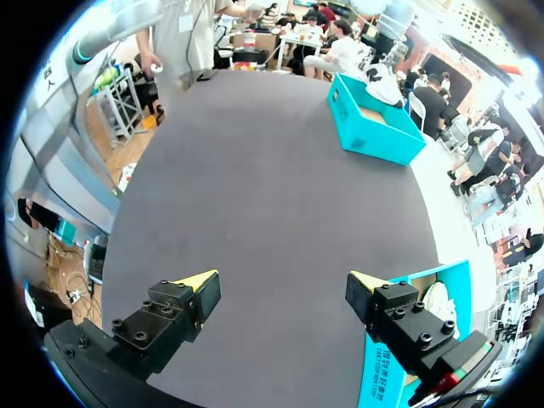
Point (x=222, y=155) sits 452 mm from the camera.
The camera is separated from point (x=148, y=201) by 358 mm.
Of the two, point (x=275, y=281) and point (x=229, y=121), the one nearest the camera is point (x=275, y=281).
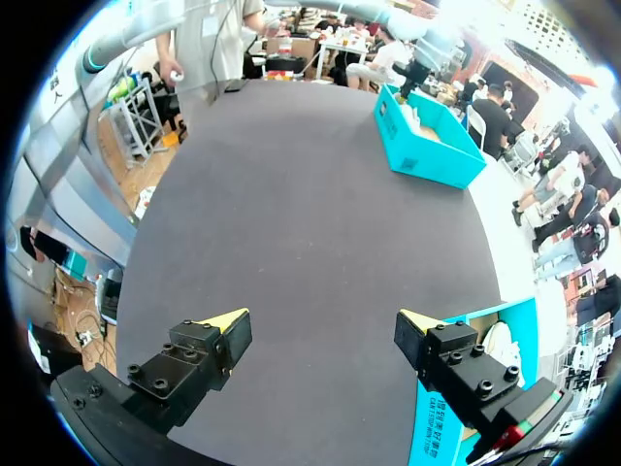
Point (x=226, y=160) sits 464 mm from the camera.
The camera is separated from point (x=279, y=369) by 287 mm.
Of the two, point (x=153, y=250) and point (x=194, y=168), the one nearest the camera is point (x=153, y=250).
